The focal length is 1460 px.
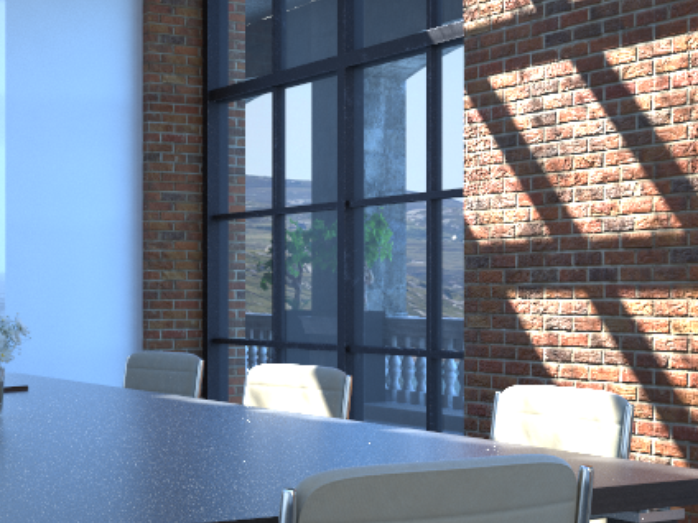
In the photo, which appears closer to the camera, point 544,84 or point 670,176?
point 670,176

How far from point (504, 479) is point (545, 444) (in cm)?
169

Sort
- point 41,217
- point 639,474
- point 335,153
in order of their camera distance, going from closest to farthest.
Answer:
point 639,474 → point 335,153 → point 41,217

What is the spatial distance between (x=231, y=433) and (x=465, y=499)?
5.54 ft

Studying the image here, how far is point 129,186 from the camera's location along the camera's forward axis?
977 centimetres

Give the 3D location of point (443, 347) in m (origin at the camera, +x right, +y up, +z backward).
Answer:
(0.50, -0.45, -7.61)

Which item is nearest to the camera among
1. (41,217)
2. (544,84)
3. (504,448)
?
(504,448)

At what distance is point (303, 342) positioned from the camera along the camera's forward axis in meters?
8.82

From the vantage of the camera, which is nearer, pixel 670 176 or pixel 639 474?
pixel 639 474

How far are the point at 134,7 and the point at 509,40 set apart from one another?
13.5 ft

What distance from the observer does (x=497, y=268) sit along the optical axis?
21.0 ft

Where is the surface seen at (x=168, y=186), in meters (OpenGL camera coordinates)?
(-1.21, 0.50, -9.80)

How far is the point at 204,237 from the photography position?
9896mm

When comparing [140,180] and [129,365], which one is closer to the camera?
[129,365]

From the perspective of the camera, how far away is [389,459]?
3154 mm

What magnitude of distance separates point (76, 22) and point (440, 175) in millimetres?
3187

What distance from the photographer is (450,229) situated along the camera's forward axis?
24.8 ft

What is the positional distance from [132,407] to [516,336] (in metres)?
2.18

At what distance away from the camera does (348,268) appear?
837cm

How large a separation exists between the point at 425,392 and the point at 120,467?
15.8 ft

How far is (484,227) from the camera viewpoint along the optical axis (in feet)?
21.3

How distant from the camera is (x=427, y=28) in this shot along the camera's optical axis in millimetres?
7704

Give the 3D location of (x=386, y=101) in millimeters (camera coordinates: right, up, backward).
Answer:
(206, 890, -8121)
